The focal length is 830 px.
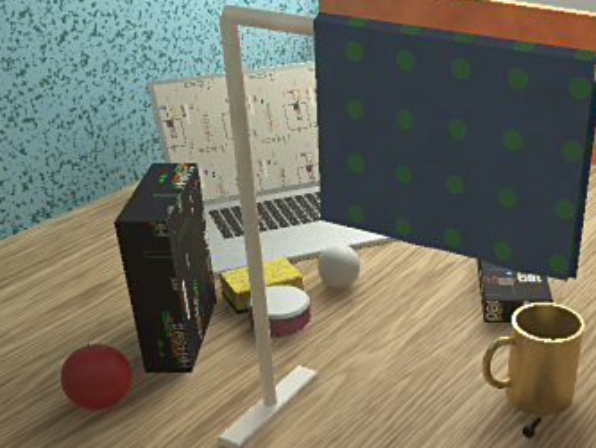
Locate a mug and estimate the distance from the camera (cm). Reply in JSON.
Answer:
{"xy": [539, 361], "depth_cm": 91.0}

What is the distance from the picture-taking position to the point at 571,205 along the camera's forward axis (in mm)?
645

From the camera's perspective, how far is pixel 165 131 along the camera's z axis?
148.8 centimetres

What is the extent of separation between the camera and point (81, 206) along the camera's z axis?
5.066 ft

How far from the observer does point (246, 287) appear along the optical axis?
3.888ft

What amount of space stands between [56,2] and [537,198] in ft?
3.30

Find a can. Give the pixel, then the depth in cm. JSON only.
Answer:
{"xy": [285, 310], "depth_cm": 112.4}

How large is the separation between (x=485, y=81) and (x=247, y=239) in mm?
329

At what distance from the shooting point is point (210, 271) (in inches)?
46.78

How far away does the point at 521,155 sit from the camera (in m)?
0.65

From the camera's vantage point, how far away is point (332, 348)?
3.601 feet

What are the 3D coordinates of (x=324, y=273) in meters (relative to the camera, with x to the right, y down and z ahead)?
(0.040, 0.072, 1.211)

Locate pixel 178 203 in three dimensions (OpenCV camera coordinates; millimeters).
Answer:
(-140, -22, 1031)

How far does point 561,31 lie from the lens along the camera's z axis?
1.56 metres

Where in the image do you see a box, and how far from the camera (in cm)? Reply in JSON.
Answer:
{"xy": [167, 266], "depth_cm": 100.4}
